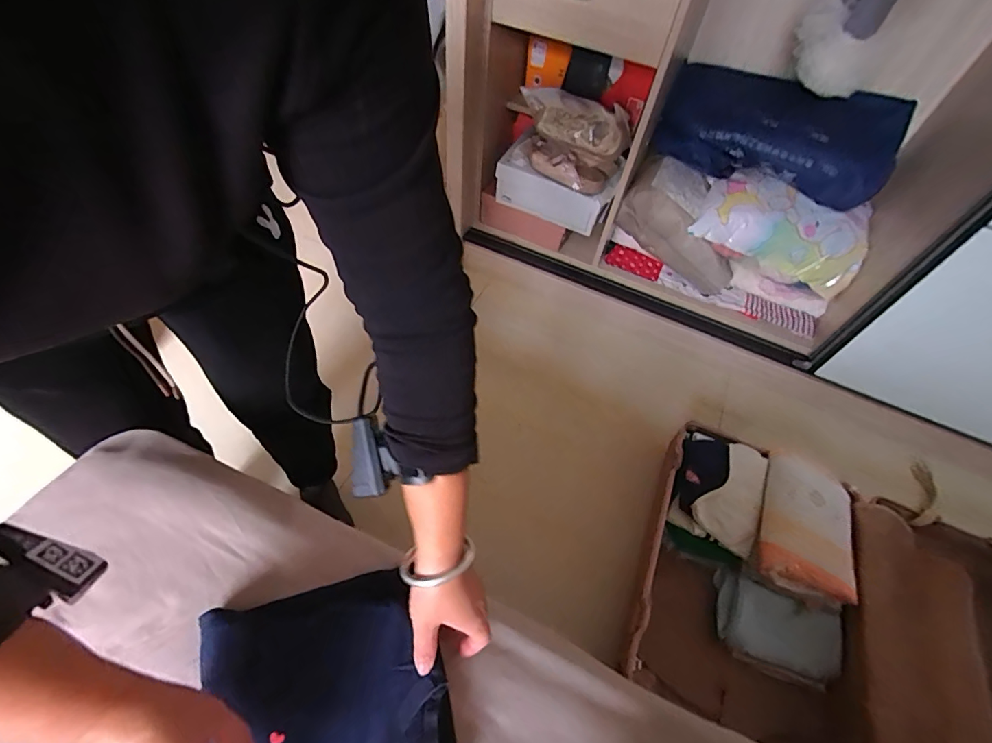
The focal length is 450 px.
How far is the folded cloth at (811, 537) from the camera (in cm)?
97.4
